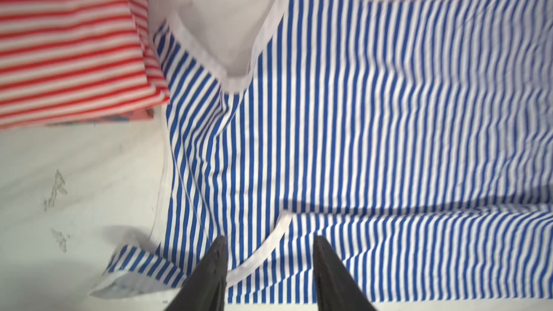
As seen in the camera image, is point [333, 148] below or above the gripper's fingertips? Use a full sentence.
Point [333, 148] appears above the gripper's fingertips in the camera image.
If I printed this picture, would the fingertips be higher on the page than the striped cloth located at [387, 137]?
No.
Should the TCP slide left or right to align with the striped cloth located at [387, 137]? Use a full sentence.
The striped cloth located at [387, 137] is positioned to the gripper's right.
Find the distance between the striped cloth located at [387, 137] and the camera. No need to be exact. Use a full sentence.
From the lens, the striped cloth located at [387, 137] is about 22 cm away.
